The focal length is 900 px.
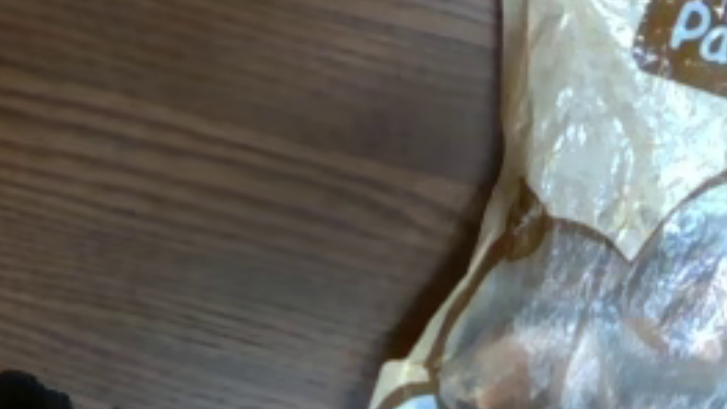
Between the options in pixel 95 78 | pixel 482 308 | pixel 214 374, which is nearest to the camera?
pixel 482 308

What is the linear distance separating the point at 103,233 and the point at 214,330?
44 millimetres

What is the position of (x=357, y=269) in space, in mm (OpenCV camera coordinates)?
(-1, 19, 278)

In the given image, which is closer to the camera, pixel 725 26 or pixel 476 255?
pixel 725 26

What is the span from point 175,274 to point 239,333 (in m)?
0.026

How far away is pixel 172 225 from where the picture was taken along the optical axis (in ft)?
0.918

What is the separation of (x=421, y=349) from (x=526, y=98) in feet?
0.259

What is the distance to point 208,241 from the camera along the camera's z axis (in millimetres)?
280

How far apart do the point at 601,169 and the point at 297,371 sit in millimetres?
116

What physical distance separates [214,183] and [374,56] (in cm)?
6.1

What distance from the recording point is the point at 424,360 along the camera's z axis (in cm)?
26.2

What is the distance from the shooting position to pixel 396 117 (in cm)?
26.5

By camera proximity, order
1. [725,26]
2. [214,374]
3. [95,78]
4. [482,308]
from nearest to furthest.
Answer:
[725,26]
[482,308]
[95,78]
[214,374]

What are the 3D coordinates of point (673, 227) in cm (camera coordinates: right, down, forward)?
(8.2, 0.7, 23.2)

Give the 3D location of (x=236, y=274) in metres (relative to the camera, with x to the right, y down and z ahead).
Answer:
(-0.037, 0.020, 0.282)

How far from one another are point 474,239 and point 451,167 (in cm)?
2.3

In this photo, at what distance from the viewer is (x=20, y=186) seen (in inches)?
11.05

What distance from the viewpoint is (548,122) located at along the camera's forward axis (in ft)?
0.758

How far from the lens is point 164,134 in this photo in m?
0.273

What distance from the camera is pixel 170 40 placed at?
265mm

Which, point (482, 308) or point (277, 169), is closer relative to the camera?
point (482, 308)

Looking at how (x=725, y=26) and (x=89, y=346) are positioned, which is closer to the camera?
(x=725, y=26)

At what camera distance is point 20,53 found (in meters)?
0.270
